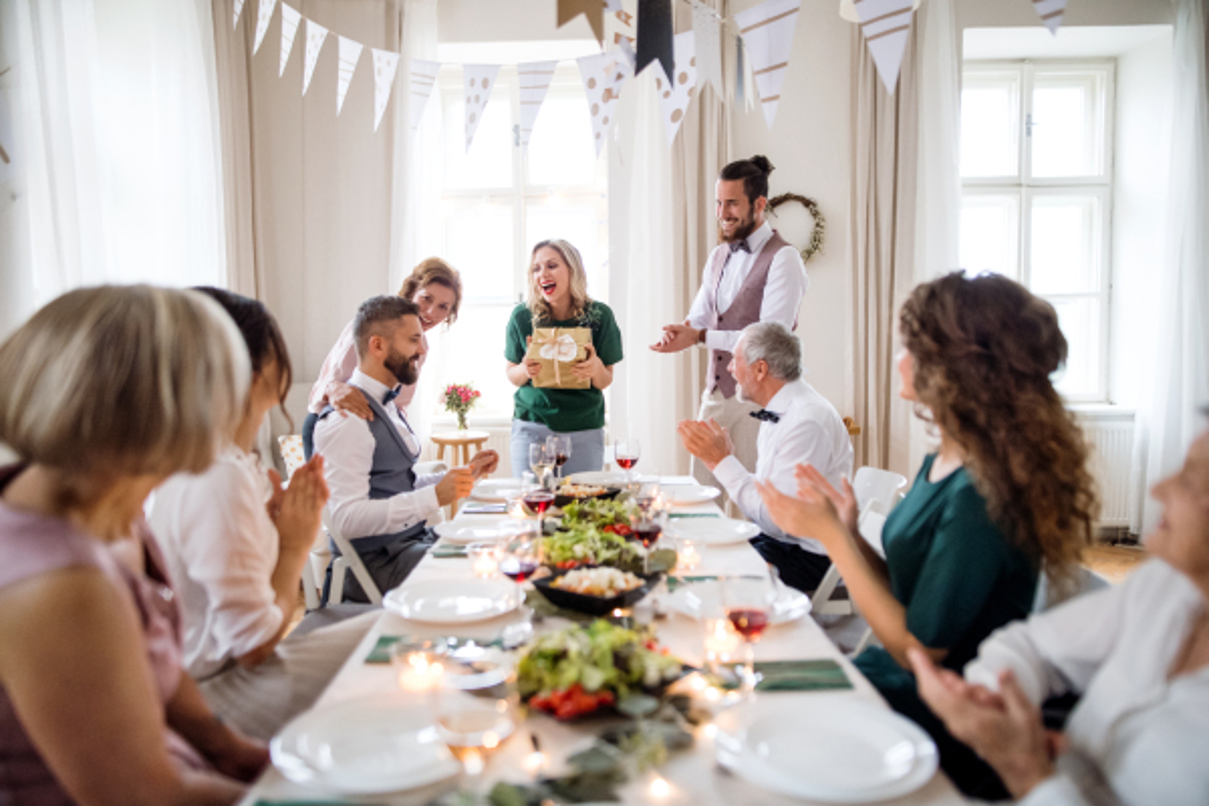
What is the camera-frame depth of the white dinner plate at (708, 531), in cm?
213.7
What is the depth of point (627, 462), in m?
2.545
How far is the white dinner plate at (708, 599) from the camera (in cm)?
148.6
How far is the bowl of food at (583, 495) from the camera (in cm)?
251.6
